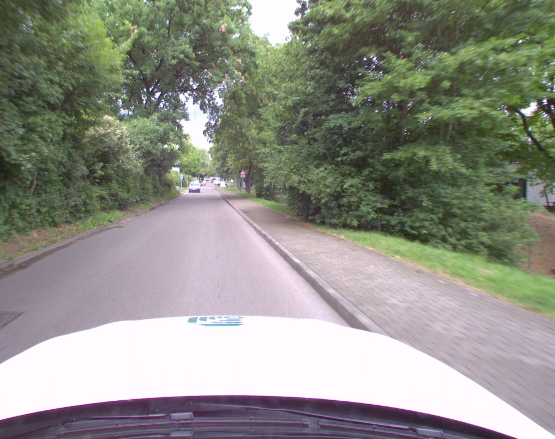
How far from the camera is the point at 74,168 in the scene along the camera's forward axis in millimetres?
9682

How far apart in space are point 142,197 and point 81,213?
24.4 ft

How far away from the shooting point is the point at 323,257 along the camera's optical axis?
724 cm

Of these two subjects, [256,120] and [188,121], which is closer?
[188,121]

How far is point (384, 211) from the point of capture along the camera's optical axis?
39.0 feet

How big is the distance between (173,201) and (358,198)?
23.3m

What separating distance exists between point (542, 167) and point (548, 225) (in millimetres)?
7246

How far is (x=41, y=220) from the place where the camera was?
874 centimetres

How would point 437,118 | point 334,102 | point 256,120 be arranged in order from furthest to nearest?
point 256,120
point 334,102
point 437,118

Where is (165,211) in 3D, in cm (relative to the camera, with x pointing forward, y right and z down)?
(2006, -676, -46)

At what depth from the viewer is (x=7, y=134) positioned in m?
5.40

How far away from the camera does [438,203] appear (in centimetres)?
1073

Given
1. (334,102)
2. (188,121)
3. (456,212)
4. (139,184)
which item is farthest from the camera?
(188,121)

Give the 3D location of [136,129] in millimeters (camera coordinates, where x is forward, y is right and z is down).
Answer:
(17985, -7871, -4962)

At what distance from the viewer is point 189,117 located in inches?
902

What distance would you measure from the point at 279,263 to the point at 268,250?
140 centimetres

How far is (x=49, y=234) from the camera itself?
8574mm

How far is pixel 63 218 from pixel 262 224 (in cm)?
681

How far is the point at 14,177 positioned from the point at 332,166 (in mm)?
9107

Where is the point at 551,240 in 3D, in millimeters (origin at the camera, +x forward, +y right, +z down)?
(21128, 13787, 895)

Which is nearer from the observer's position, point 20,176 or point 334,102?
point 20,176

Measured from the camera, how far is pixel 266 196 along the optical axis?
34190 millimetres
